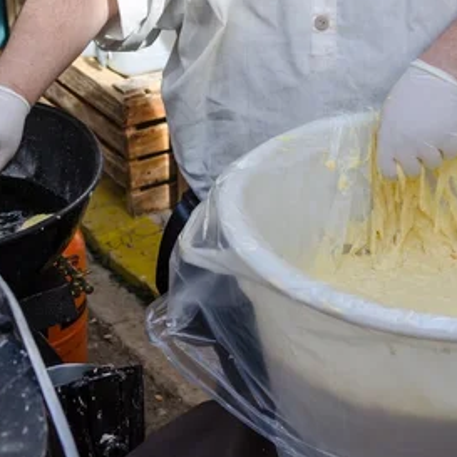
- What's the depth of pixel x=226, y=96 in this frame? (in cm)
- I'd say 195 centimetres.
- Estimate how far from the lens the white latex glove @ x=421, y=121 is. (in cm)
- About 163 centimetres from the camera.
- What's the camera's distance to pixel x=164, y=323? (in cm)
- Roughly 162 centimetres.
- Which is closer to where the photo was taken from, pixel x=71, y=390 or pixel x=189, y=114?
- Pixel x=71, y=390, I think.
